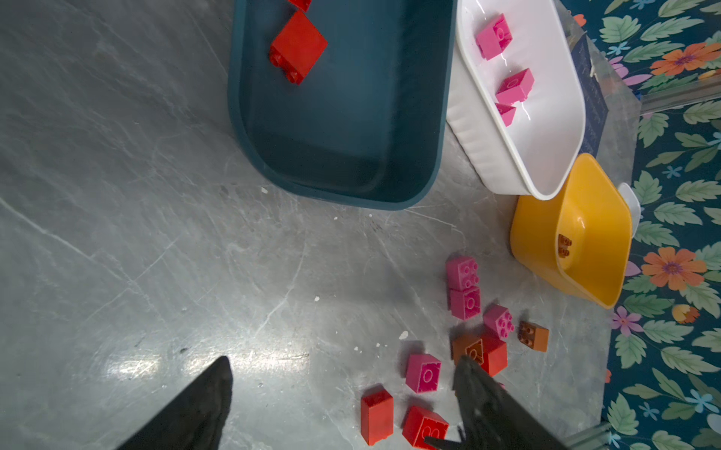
teleop here, will the small pink lego at pixel x=424, y=366 fit between the pads at 2.5 centimetres open? (Y/N)

N

To pick up the pink brick at pixel x=464, y=299, how wide is it across (centimeters)? Roughly is fine. Say it as you would aloud.

four centimetres

ok so the red lego at pixel x=299, y=45 and the small pink lego at pixel x=424, y=366, which one is further away from the camera in this shot

the small pink lego

